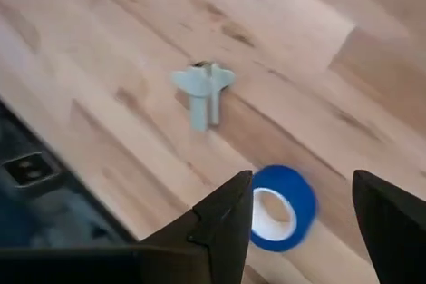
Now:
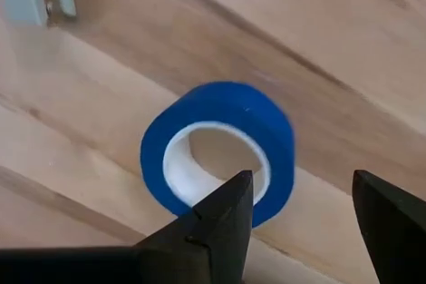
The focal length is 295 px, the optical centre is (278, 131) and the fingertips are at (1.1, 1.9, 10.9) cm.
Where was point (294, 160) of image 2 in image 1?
[314, 218]
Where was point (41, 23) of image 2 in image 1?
[203, 130]
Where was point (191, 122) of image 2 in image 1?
[259, 186]
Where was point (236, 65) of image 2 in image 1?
[289, 160]
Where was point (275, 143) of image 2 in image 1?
[301, 205]
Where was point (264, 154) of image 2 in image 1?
[293, 210]
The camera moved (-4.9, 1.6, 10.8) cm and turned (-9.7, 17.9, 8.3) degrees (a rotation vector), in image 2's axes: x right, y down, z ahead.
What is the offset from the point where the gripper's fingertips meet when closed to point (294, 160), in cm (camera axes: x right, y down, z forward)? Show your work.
In image 1: (314, 218)
Lens distortion: small
With the camera's turn undone = (314, 218) rotated by (9.7, -17.9, -8.3) degrees = (230, 167)
Disparity in x = 230 − 294 = -64 px
Pixels from centre = 230 − 278 = -48 px
Depth = (focal length × move right − pixels from centre × move ahead) / disparity = (295 × (-4.9) − (-48) × 10.8) / (-64) = (-1445.5 − (-518.4)) / (-64) = -927.1 / (-64) = 14.5 cm
Right of the camera = (x − centre x) × depth / focal length = (294 − 278) × 14.5 / 295 = 0.8 cm
Down from the camera = (y − centre y) × depth / focal length = (160 − 131) × 14.5 / 295 = 1.4 cm
Offset = (right, down, depth) − fingertips = (0.8, 1.4, 14.5) − (1.1, 1.9, 10.9) = (-0.3, -0.5, 3.6) cm
Is that point where the fingertips would close? no
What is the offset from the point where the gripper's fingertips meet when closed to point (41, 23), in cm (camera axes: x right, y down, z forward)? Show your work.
In image 1: (203, 130)
Lens distortion: small
With the camera's turn undone = (203, 130) rotated by (9.7, -17.9, -8.3) degrees = (88, 96)
Disparity in y = 96 − 23 = 73 px
Pixels from centre = 96 − 131 = -35 px
Depth = (focal length × move down − pixels from centre × move ahead) / disparity = (295 × 1.6 − (-35) × 10.8) / 73 = (472 − (-378)) / 73 = 850 / 73 = 11.6 cm
Right of the camera ≈ -9.5 cm
Down from the camera ≈ -4.3 cm
Offset = (right, down, depth) − fingertips = (-9.5, -4.3, 11.6) − (1.1, 1.9, 10.9) = (-10.6, -6.2, 0.7) cm
Is that point where the fingertips would close? no
